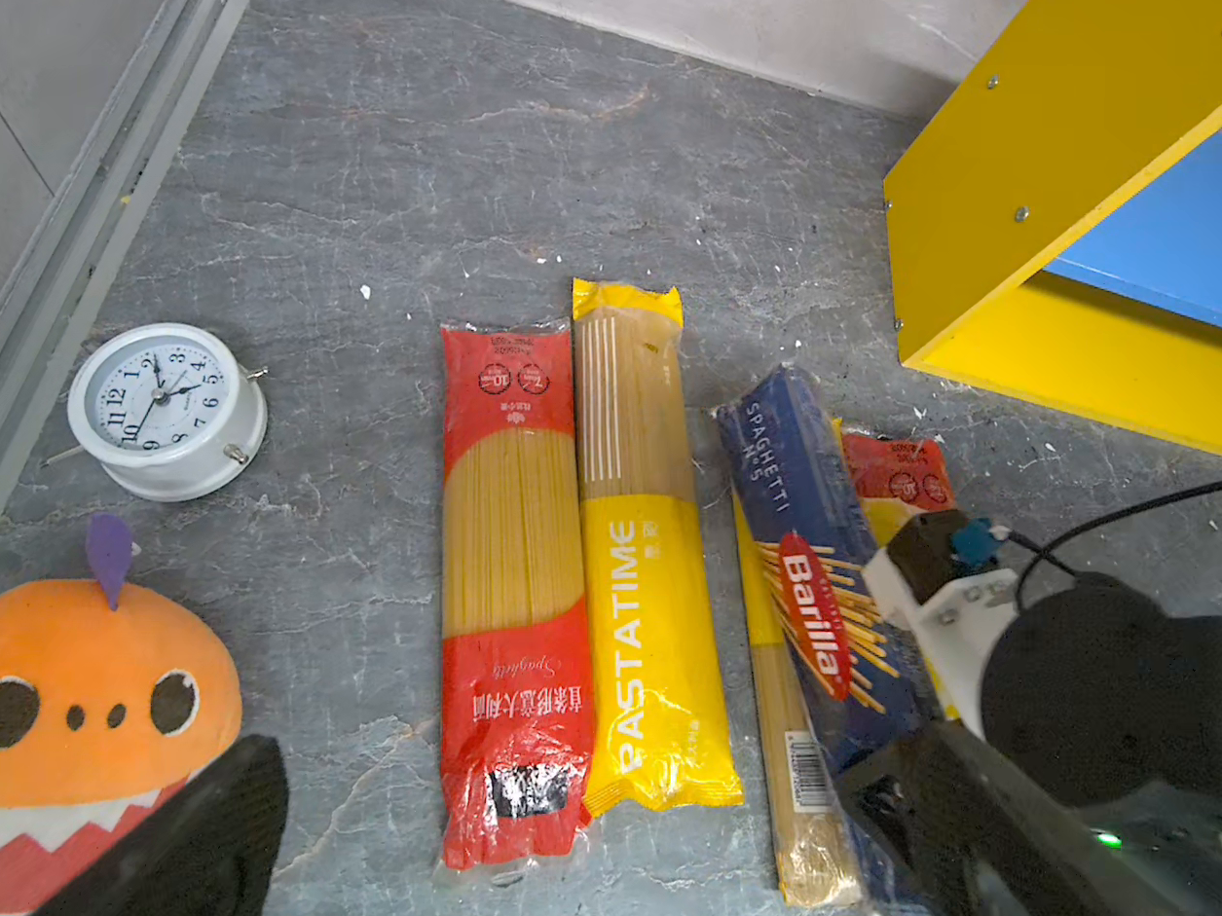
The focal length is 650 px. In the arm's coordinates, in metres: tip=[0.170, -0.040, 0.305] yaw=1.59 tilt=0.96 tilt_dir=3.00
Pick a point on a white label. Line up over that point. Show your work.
White label: pixel (811, 790)
Where the gripper would land: (477, 771)
Gap right in the image ≈ 0.187 m
Gap up in the image ≈ -0.011 m
Image right, in the arm's axes = (cos(yaw), sin(yaw)) = (cos(1.59), sin(1.59)) = (-0.019, 1.000)
Image up, in the arm's axes = (-sin(yaw), cos(yaw)) = (-1.000, -0.019)
Move = gap right · image right + gap up · image up = 0.187 · (-0.019, 1.000) + (-0.011) · (-1.000, -0.019) = (0.007, 0.187) m
New position = tip + move = (0.170, -0.040) + (0.007, 0.187) = (0.177, 0.147) m
Length of the move = √(0.007² + 0.187²) = 0.187 m
Lined up before moving (within 0.02 m)? 0.187 ≥ 0.02, so no
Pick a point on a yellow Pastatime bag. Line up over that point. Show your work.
Yellow Pastatime bag: pixel (661, 754)
Where the gripper would land: (477, 771)
Gap right in the image ≈ 0.100 m
Gap up in the image ≈ 0.007 m
Image right, in the arm's axes = (cos(yaw), sin(yaw)) = (cos(1.59), sin(1.59)) = (-0.019, 1.000)
Image up, in the arm's axes = (-sin(yaw), cos(yaw)) = (-1.000, -0.019)
Move = gap right · image right + gap up · image up = 0.100 · (-0.019, 1.000) + 0.007 · (-1.000, -0.019) = (-0.009, 0.100) m
New position = tip + move = (0.170, -0.040) + (-0.009, 0.100) = (0.161, 0.060) m
Length of the move = √((-0.009)² + 0.100²) = 0.100 m
Lined up before moving (within 0.02 m)? 0.100 ≥ 0.02, so no
